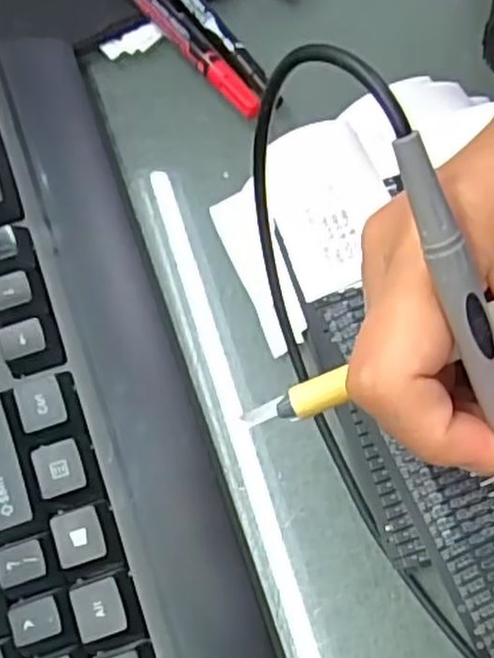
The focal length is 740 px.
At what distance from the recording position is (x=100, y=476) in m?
0.253

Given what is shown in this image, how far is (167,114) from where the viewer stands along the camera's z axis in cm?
34.1

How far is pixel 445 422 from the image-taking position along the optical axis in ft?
0.572

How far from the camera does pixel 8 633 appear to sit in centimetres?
23.2

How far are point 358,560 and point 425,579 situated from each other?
0.025m

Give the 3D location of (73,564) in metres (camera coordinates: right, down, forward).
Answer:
(-0.055, 0.076, 0.239)

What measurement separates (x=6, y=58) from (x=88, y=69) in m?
0.033

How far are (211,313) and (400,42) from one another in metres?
0.147

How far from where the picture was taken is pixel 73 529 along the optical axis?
24.4 centimetres

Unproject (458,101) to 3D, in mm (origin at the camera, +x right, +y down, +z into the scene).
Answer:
(82, -84, 294)

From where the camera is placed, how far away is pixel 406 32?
1.124 ft

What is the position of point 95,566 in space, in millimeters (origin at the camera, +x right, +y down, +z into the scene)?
(-48, 77, 238)

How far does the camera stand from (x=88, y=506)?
0.808 feet

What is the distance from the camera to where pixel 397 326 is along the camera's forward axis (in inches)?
6.77

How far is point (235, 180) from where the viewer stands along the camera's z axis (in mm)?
317
